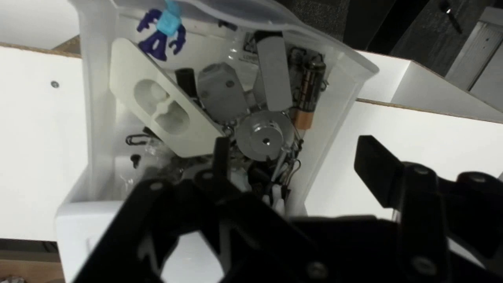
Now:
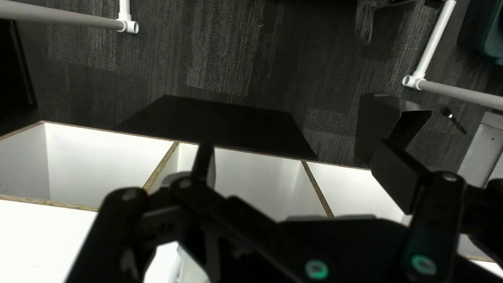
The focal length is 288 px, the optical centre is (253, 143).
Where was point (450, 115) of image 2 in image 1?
[448, 10]
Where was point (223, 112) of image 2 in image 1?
out of view
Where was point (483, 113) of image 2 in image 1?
[484, 8]
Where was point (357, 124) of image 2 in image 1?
[346, 20]
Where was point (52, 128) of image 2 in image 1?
out of view
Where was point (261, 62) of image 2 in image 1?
out of view
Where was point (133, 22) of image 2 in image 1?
out of view
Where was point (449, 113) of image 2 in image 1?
[448, 8]
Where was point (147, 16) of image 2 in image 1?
out of view
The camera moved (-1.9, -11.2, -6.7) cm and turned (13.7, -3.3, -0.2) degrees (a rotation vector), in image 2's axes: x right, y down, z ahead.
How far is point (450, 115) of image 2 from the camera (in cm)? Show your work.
In image 1: (448, 10)
Lens distortion: small
With the camera's turn undone = (448, 10) rotated by (-13.7, 3.3, 0.2) degrees = (457, 84)
Parallax in y = 84 - 115 = -31 px
Pixels from centre = 84 - 143 = -59 px
Depth = (focal length * move down - pixels from centre * move ahead) / parallax = (288 * (-11.2) - (-59) * (-6.7)) / (-31) = (-3225.6 - 395.3) / (-31) = -3620.9 / (-31) = 116.8 cm
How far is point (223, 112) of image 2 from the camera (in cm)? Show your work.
In image 1: out of view, so can't triangulate
Estimated depth ~ 98.3 cm
